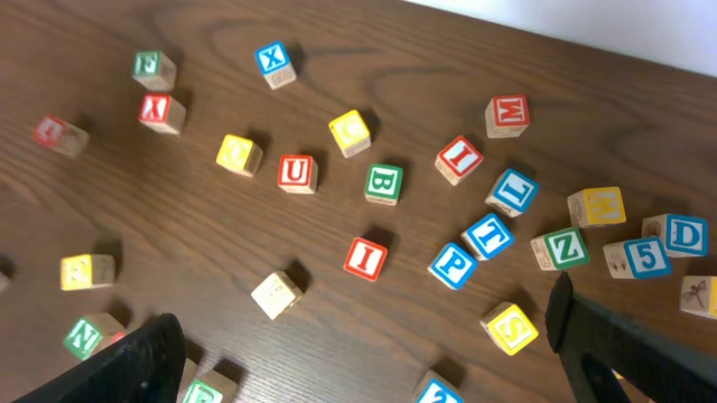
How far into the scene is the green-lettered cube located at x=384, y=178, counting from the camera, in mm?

327 mm

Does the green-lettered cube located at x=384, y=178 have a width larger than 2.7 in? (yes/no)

no

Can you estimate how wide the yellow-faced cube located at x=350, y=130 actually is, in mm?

30 mm

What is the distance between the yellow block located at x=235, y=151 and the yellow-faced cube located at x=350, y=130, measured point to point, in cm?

11.2 cm

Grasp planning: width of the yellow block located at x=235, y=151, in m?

0.028 m

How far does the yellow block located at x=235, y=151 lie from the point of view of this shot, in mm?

348 mm

